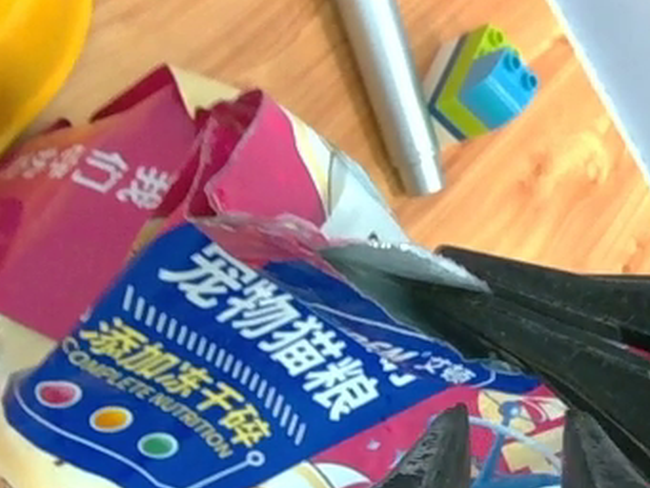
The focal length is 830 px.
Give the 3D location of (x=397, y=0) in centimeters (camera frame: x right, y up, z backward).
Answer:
(4.5, 14.2, -50.3)

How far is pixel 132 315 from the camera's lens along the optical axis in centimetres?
23.5

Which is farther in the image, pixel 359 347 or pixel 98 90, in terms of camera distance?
pixel 98 90

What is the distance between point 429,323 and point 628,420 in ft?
0.164

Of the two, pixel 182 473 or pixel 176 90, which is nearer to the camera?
pixel 182 473

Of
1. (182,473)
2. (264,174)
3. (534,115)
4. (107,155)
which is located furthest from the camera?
(534,115)

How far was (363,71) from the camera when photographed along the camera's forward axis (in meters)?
0.504

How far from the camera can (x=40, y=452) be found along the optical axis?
27.0 cm

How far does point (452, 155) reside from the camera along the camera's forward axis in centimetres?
55.0

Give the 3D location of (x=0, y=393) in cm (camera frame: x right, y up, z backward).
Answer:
(-9.4, -4.6, -27.2)

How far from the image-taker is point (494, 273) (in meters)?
0.164

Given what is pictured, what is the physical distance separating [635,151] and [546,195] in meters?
0.193

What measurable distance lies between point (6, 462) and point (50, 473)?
0.044 feet

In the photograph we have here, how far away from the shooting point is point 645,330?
0.463ft

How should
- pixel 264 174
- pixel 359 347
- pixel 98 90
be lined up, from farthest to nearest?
pixel 98 90
pixel 359 347
pixel 264 174

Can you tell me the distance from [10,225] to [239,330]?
11.5 cm

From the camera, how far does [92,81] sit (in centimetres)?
43.5

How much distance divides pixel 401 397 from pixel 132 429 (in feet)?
0.271

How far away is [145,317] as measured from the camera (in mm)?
235

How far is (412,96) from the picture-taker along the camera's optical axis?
0.500 metres

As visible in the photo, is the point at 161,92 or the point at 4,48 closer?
the point at 161,92

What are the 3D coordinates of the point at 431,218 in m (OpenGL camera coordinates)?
(0.069, 0.017, -0.534)

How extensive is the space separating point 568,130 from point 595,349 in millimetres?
501
